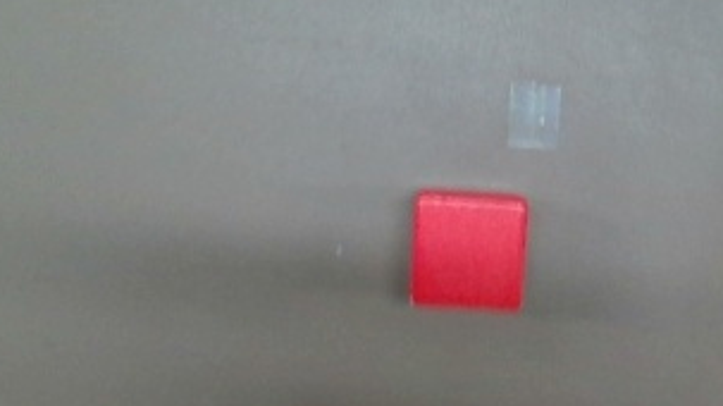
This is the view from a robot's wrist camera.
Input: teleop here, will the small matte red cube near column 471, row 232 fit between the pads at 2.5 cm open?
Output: no
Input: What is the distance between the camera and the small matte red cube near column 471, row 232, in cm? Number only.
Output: 39.6
